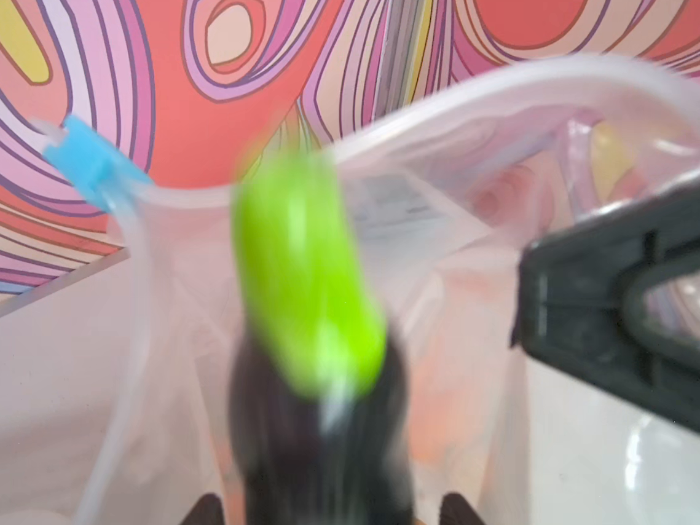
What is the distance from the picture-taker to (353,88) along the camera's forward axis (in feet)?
2.100

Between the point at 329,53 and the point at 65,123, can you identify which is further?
the point at 329,53

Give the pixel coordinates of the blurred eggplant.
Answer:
(312, 434)

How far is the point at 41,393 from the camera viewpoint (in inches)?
13.99

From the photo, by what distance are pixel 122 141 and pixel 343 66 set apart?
0.319 metres

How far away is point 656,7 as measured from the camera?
1.355 ft

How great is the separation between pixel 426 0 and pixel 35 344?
0.614 m

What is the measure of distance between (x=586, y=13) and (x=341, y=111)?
1.067ft

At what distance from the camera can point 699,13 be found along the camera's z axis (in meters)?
0.392

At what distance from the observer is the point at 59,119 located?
0.394 m

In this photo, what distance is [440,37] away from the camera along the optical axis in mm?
593

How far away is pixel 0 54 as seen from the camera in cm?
34.0

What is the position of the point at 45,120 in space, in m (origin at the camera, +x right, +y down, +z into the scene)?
(-0.290, -0.126, 0.385)

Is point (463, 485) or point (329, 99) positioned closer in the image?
point (463, 485)

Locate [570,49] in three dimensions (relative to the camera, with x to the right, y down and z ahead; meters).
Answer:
(0.242, -0.218, 0.480)

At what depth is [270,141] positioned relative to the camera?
58.1cm

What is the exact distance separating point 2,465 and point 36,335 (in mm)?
122

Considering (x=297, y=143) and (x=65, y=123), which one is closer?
(x=65, y=123)
